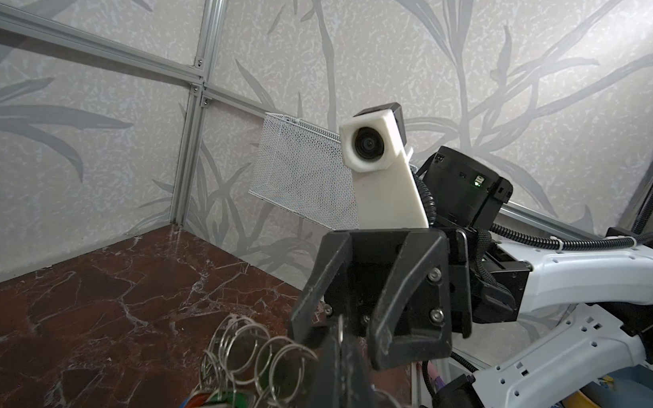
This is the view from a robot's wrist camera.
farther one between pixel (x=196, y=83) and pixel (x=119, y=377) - Pixel (x=196, y=83).
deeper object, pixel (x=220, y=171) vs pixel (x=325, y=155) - Pixel (x=220, y=171).
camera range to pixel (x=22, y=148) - 474 millimeters.
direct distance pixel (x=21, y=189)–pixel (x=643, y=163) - 1148 millimeters.
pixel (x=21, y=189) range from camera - 493 millimeters.
